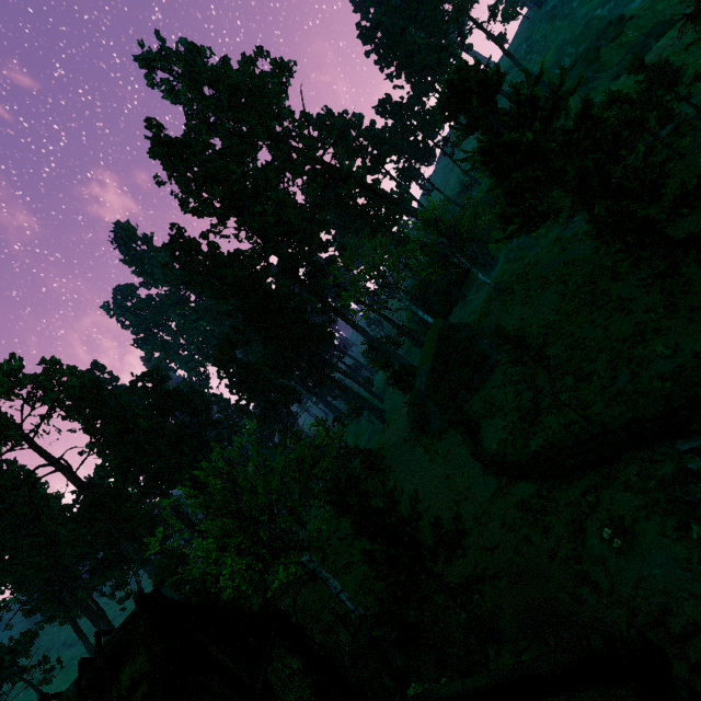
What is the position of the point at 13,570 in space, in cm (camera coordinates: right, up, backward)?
(-3973, -2590, -4134)

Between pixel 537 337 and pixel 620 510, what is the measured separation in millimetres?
15057

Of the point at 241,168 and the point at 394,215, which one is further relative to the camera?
the point at 394,215

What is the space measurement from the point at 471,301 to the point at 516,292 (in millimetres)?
17698

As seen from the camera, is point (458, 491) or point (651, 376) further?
point (458, 491)

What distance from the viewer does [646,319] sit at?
13.8 m

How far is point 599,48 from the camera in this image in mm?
46656

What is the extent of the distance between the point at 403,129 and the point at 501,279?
41.7 meters

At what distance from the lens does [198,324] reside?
7550 cm

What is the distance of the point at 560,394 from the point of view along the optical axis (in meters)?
15.6

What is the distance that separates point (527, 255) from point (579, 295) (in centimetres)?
1750

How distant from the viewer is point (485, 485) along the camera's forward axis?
15.6 m

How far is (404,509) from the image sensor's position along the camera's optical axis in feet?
69.8

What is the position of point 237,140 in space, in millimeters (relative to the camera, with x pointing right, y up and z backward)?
(-13696, 25340, -42344)

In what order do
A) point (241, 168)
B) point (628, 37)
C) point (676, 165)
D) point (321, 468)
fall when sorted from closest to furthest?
point (321, 468) < point (676, 165) < point (241, 168) < point (628, 37)

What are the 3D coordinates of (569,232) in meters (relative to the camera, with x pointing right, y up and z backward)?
(19.01, 10.25, -30.50)

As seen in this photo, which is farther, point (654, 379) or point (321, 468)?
point (321, 468)

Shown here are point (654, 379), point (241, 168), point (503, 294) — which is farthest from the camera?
point (241, 168)

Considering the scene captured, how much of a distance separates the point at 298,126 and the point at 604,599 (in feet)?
182

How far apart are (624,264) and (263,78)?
140ft

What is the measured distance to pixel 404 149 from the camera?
63844 millimetres

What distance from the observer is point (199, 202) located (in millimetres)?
42000

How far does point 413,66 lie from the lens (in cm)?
5412
